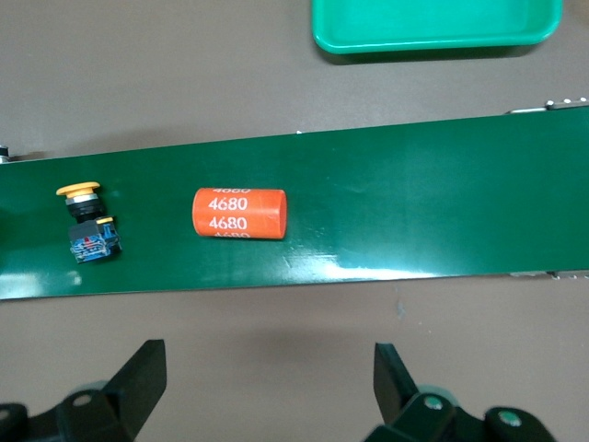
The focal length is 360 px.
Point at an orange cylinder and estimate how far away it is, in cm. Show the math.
Position in the image: (224, 212)
Edge pixels: (192, 211), (286, 214)
Span in pixels = sqrt((286 - 192)^2 + (214 - 211)^2) = 94 px
Physical span ≈ 8.8 cm
Distance from the camera = focal length * physical span / span in pixels = 360 * 8.8 / 94 = 33.7 cm
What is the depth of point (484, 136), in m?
0.33
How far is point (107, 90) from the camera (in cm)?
43.9
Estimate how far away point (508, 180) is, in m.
0.33
